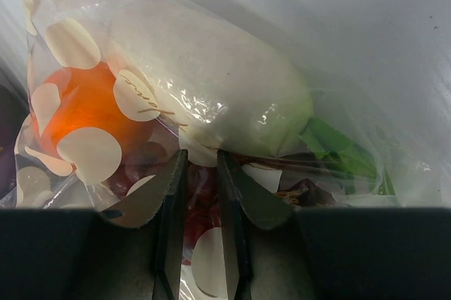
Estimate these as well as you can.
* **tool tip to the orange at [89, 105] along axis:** 16 millimetres
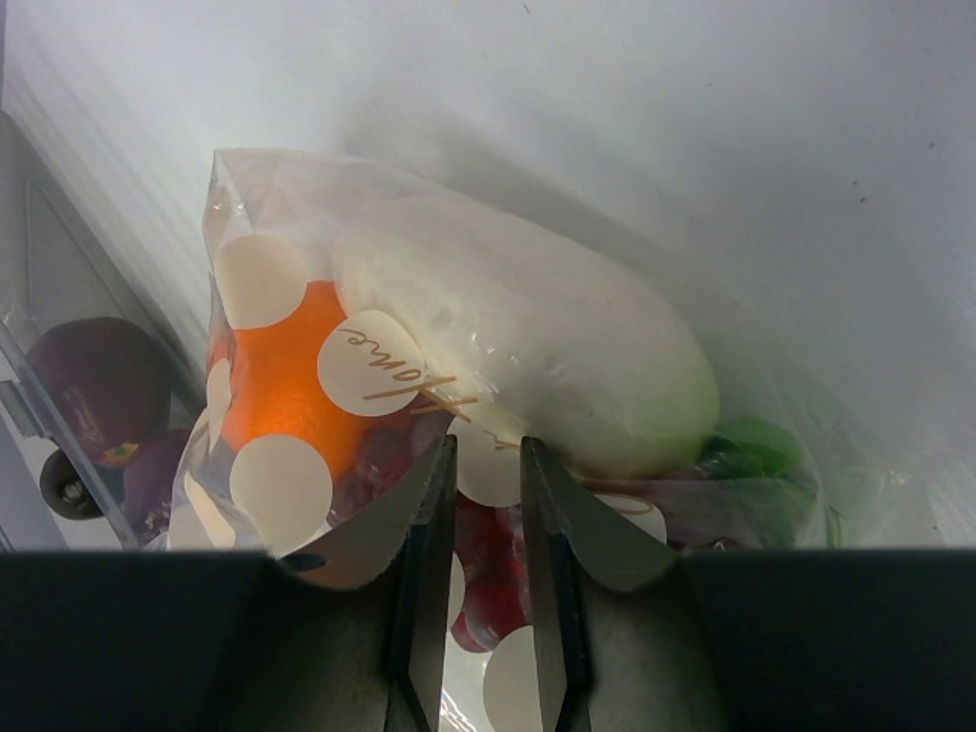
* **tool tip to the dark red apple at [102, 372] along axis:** 138 millimetres
